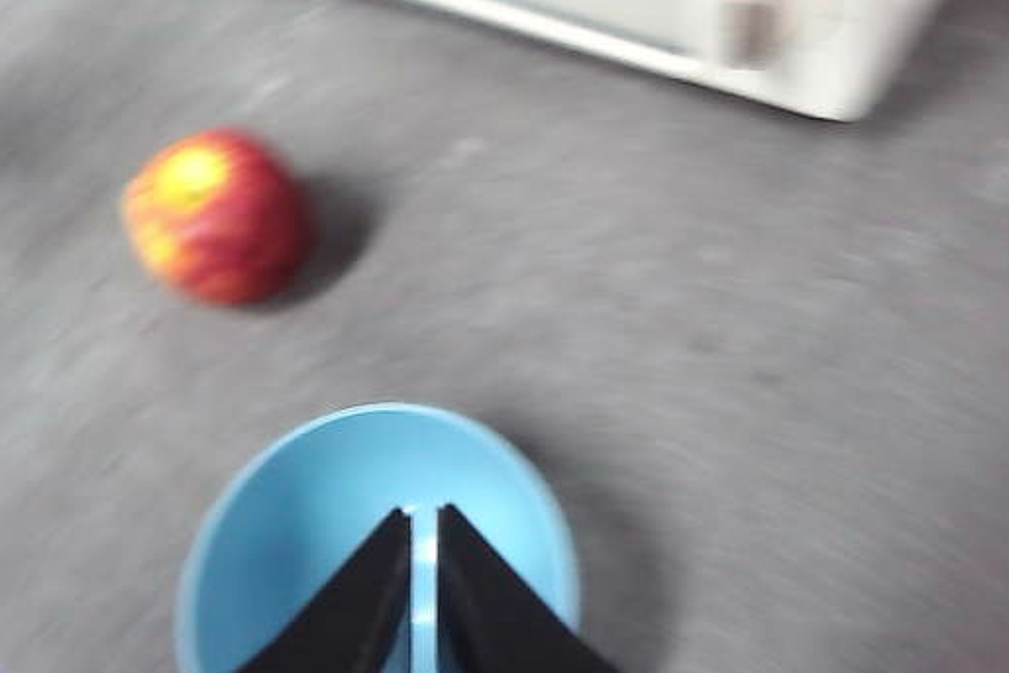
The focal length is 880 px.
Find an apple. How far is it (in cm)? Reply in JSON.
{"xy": [212, 214], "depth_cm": 35.2}
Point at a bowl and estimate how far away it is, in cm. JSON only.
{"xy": [307, 520], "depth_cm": 31.4}
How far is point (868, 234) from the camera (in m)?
0.34
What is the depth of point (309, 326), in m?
0.39
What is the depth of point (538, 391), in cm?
34.3
